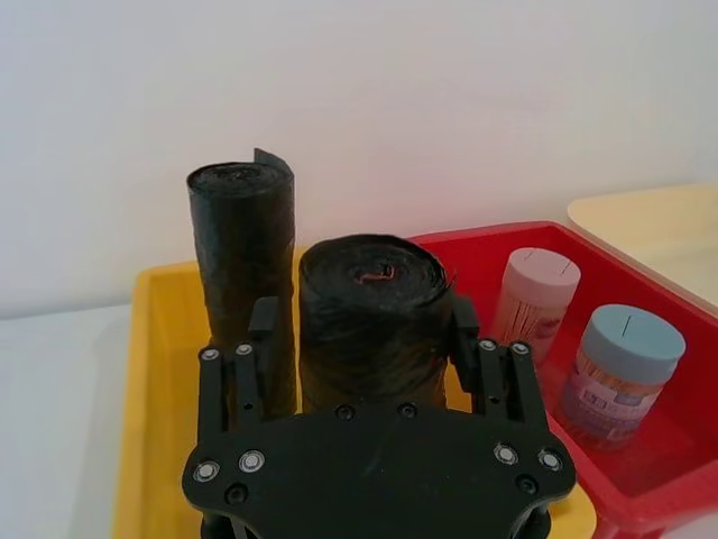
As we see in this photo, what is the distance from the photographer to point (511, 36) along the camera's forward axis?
0.397 metres

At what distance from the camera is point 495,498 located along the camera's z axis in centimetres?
9.7

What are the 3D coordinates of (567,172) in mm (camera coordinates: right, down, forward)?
(242, -114, 508)

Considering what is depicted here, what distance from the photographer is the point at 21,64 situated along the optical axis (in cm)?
32.1

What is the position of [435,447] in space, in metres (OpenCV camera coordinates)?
(0.019, 0.043, 0.107)

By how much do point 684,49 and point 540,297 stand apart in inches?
15.68

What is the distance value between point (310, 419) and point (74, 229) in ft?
1.230

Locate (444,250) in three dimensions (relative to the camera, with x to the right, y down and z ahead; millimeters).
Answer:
(84, -20, 426)

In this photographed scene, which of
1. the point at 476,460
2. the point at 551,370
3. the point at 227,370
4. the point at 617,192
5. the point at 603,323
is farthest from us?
the point at 617,192

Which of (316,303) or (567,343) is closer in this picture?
(316,303)

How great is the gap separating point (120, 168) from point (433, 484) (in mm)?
380

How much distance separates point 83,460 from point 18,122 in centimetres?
25.8

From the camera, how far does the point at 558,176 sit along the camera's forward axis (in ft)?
1.654

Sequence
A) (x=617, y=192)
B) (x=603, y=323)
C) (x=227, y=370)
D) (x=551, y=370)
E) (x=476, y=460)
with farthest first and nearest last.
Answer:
(x=617, y=192)
(x=551, y=370)
(x=603, y=323)
(x=227, y=370)
(x=476, y=460)

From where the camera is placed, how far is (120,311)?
0.419m

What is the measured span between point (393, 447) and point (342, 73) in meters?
0.346

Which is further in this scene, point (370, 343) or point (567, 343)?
point (567, 343)

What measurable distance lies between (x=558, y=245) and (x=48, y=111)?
18.84 inches

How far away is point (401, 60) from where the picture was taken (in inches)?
15.15

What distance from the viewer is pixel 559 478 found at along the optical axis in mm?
105

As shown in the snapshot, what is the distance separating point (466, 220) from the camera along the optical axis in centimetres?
49.5

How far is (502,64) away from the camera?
0.407m

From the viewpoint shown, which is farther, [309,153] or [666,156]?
[666,156]
